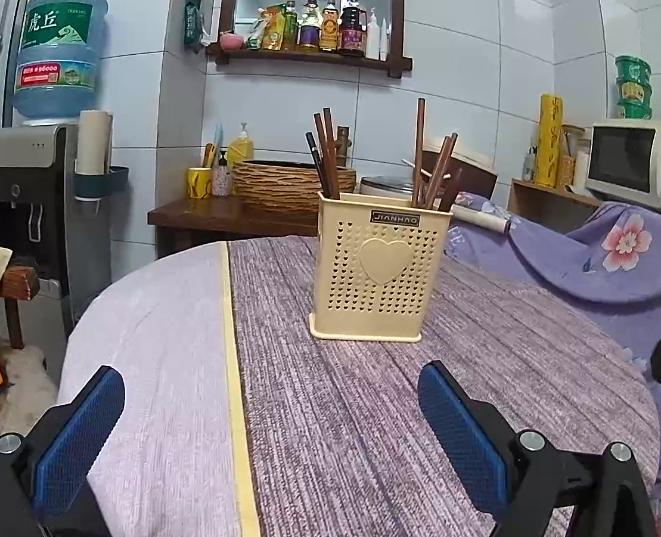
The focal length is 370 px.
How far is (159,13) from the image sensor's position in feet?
2.62

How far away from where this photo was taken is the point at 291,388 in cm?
31.4

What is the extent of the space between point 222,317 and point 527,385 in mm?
362

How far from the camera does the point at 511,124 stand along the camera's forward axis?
1.32 m

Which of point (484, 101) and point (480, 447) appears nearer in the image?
point (480, 447)

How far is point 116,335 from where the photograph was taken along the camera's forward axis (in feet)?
1.12

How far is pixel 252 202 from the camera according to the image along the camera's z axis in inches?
40.14

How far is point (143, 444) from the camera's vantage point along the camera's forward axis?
8.45 inches

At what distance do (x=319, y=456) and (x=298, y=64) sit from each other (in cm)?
135.1

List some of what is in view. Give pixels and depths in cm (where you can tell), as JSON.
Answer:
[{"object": "woven basket", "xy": [285, 182], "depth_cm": 95.4}, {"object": "round table", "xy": [393, 456], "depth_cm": 24.6}, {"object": "microwave", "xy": [631, 158]}, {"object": "water dispenser", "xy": [35, 194]}, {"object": "cream perforated utensil holder", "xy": [378, 269], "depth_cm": 38.5}, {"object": "yellow band", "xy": [238, 397]}]

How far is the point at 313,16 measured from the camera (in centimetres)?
111.2

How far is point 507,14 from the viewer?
1.16 m

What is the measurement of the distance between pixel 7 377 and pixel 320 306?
44.1cm

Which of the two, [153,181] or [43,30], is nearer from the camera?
[43,30]

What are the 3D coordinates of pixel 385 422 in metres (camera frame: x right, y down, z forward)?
(0.049, 0.127, 0.284)

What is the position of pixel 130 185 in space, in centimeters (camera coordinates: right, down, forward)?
(-60.0, -25.3, 96.8)

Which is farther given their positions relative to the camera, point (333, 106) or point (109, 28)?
point (333, 106)

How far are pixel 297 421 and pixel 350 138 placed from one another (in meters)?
1.23
